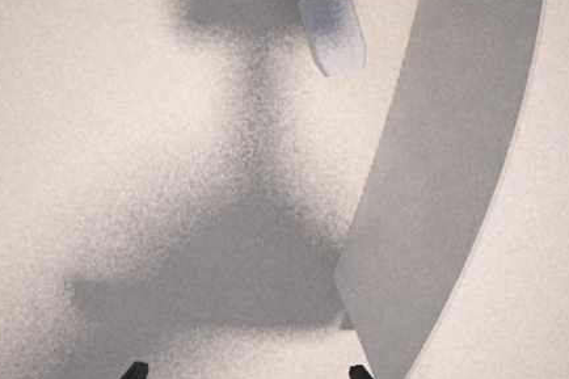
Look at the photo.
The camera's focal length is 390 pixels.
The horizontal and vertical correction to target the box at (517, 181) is 2.2 inches right and 3.5 inches up.
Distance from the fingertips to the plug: 5.2 inches.
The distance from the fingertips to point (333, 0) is 5.5 inches.
